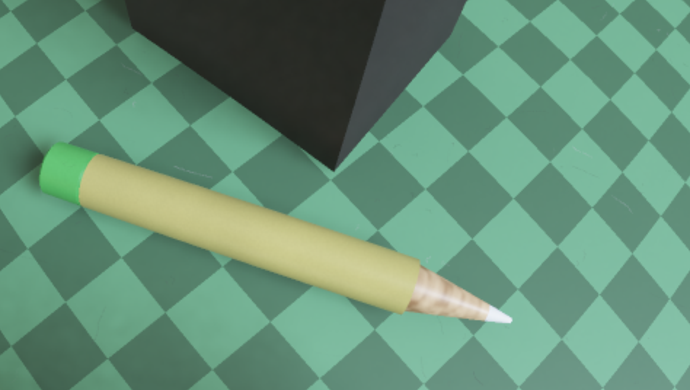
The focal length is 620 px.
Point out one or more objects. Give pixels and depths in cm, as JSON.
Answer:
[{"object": "marker", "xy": [255, 235], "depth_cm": 16.7}]

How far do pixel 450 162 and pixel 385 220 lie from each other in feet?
0.10

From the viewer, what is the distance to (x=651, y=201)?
0.692 feet

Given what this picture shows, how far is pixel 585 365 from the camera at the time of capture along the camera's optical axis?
0.18 m

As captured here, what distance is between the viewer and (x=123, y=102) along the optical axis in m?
0.20

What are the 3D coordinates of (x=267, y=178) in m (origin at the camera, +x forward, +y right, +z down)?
(0.191, -0.024, -0.005)

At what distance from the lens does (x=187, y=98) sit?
19.8 cm

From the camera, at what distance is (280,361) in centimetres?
17.1

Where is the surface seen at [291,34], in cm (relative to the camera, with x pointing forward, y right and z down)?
(14.8, -1.3, -4.0)

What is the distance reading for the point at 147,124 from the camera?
193mm

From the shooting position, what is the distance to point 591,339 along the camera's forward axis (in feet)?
0.61

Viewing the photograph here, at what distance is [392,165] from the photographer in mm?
200
